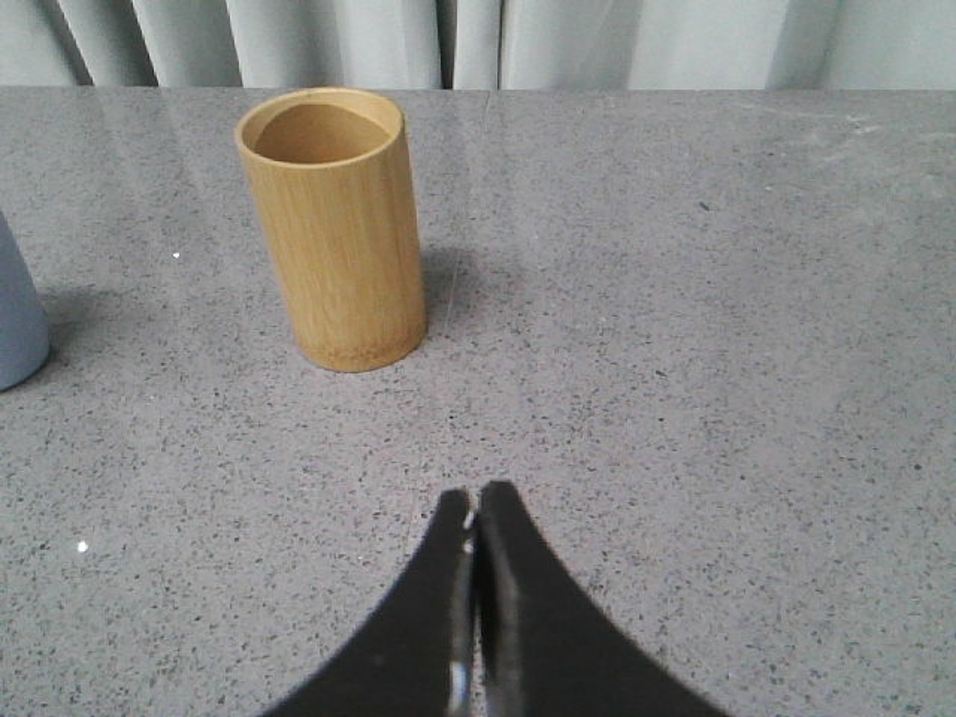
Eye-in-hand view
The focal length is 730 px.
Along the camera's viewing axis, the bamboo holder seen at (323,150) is 39.4cm out.
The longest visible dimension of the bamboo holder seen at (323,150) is 14.8cm.
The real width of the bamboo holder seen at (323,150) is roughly 7.2cm.
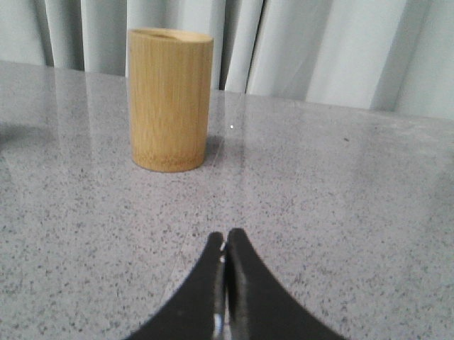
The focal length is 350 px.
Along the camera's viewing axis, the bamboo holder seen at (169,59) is 29.6cm out.
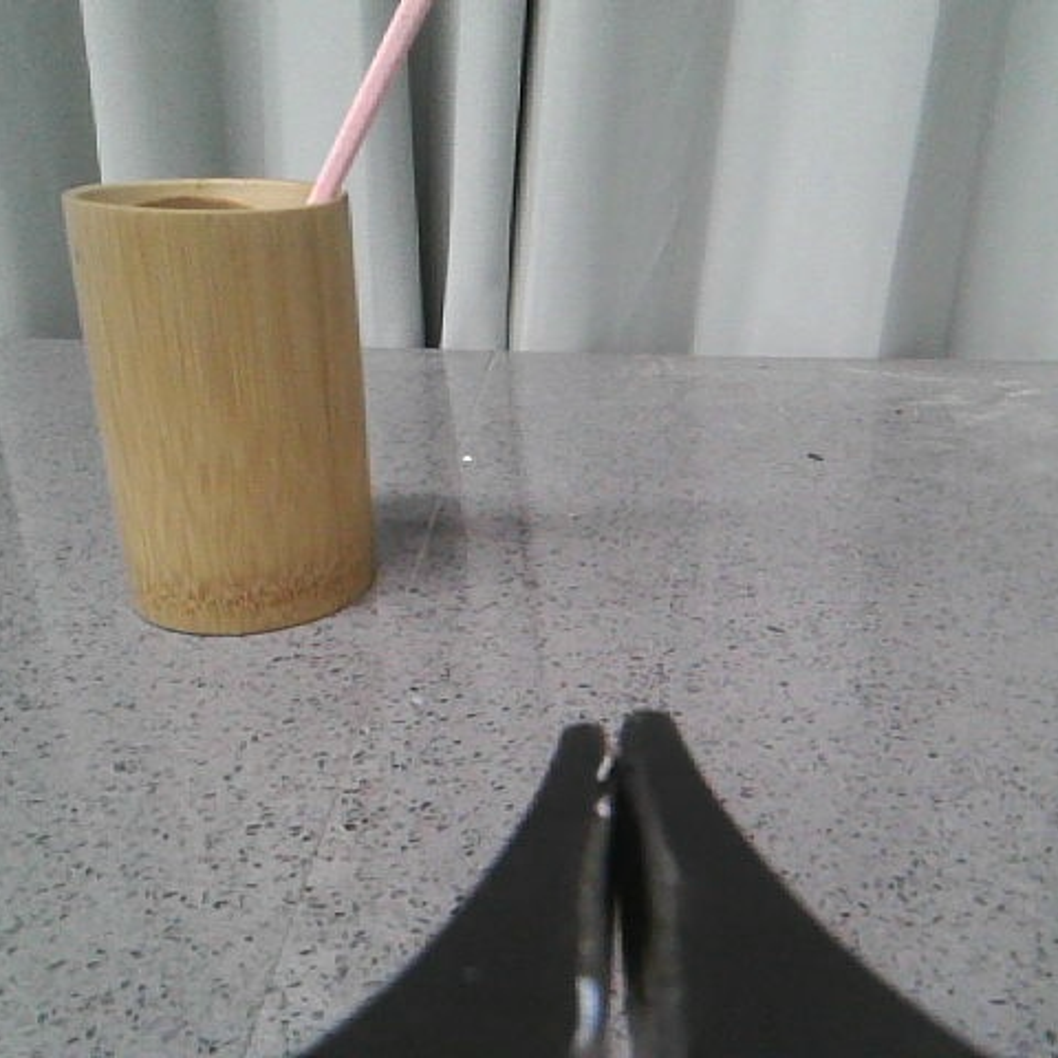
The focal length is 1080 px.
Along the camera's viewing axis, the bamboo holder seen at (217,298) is 29.6cm out.
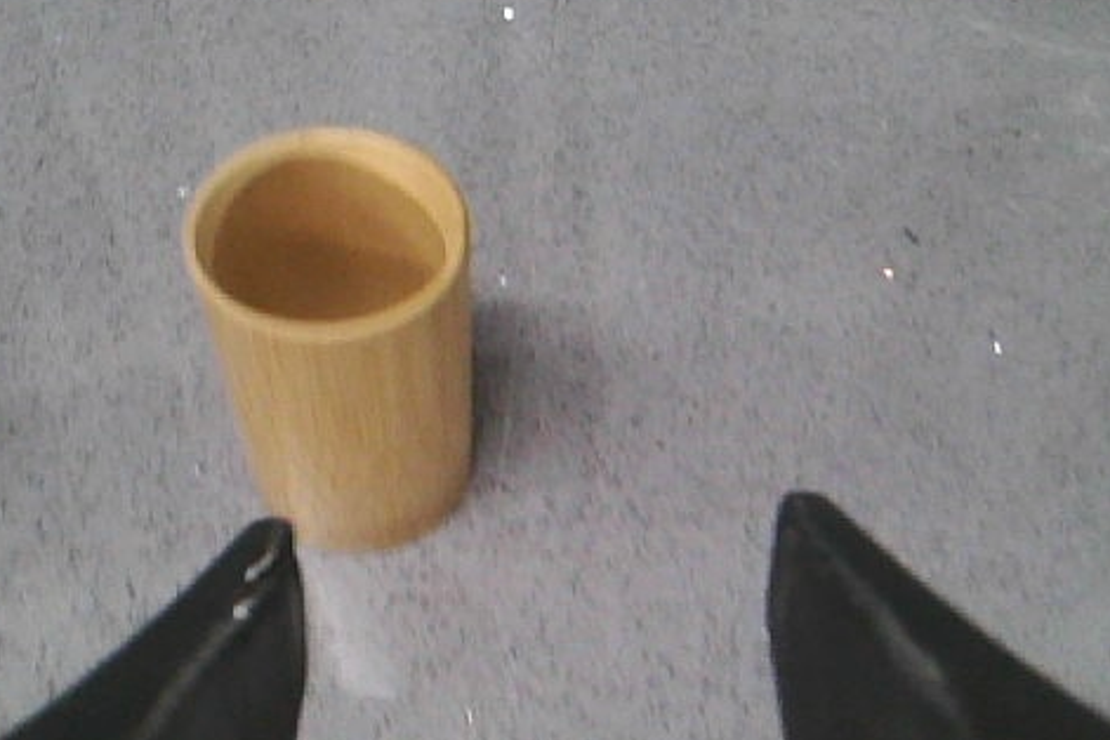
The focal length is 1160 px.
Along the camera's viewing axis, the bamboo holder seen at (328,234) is 37.3cm out.
